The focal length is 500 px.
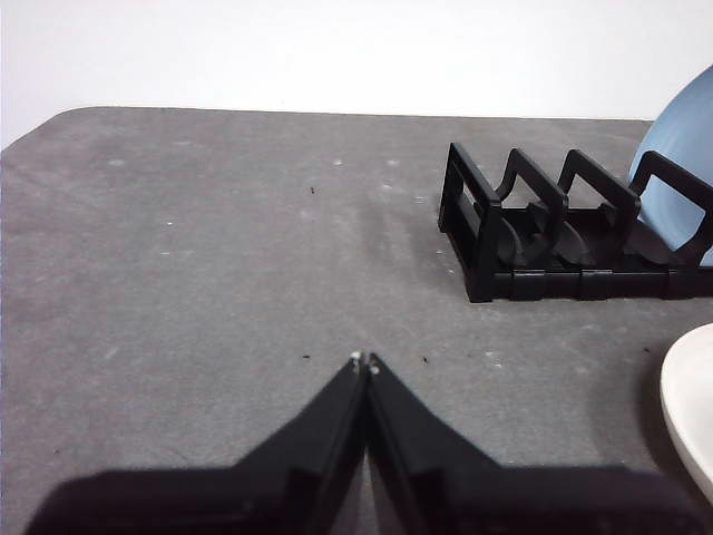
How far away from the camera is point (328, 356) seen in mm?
305

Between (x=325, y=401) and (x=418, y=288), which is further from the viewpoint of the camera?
(x=418, y=288)

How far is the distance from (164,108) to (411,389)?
0.610m

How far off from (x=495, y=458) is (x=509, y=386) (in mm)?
54

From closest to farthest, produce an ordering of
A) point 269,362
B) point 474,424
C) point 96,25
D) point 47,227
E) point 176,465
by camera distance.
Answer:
point 176,465, point 474,424, point 269,362, point 47,227, point 96,25

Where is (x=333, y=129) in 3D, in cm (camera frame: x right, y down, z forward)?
(-4.2, -18.5, 67.7)

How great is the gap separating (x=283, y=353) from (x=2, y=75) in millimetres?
671

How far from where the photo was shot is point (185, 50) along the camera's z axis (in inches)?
27.39

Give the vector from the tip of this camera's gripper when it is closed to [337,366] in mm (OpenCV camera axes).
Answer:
(-16, 31, 166)

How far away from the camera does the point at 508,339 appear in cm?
32.9

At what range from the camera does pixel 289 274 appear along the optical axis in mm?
376

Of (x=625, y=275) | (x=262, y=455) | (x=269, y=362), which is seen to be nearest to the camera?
(x=262, y=455)

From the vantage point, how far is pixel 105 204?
45.6 centimetres

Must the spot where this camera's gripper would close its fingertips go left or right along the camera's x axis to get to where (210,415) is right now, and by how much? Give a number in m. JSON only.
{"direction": "left", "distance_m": 0.080}

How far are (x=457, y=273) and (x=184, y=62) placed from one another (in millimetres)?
533

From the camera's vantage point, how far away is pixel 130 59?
696 mm

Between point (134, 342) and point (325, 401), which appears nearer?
point (325, 401)

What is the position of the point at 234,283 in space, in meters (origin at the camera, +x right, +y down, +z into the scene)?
(-0.094, 0.011, 0.363)

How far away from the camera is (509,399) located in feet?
0.932

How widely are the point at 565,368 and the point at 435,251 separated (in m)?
0.149

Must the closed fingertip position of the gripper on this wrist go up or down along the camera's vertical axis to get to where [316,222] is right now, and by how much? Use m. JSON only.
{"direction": "up", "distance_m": 0.068}

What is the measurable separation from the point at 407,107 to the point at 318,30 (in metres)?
0.166

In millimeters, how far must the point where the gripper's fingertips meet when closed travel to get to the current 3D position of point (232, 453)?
143

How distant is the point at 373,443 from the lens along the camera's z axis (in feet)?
0.351

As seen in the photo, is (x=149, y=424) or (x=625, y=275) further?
(x=625, y=275)

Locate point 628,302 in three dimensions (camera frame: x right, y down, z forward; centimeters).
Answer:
(19.3, 2.5, 37.1)

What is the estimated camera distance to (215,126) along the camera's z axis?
0.666 meters
